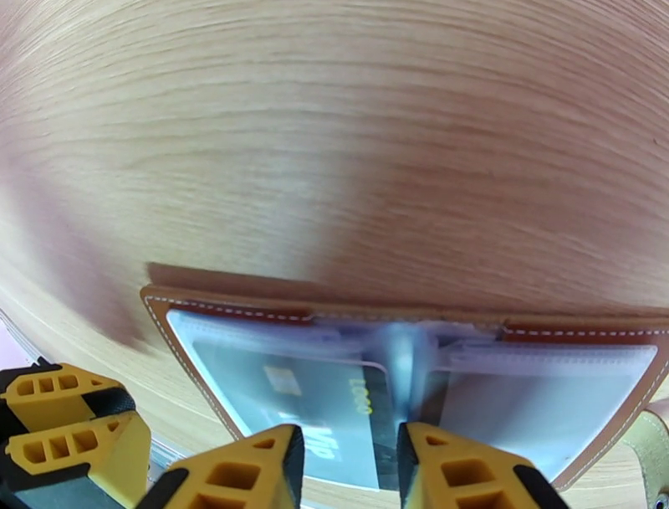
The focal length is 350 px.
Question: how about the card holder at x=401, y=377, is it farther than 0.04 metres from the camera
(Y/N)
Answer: Y

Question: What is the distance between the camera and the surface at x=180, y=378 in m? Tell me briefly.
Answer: Roughly 0.138 metres.

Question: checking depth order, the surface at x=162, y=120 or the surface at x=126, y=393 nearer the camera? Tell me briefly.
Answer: the surface at x=162, y=120

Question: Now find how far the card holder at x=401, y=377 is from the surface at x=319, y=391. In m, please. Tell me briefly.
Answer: Approximately 0.023 metres.

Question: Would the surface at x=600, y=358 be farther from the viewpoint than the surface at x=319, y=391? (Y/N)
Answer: N

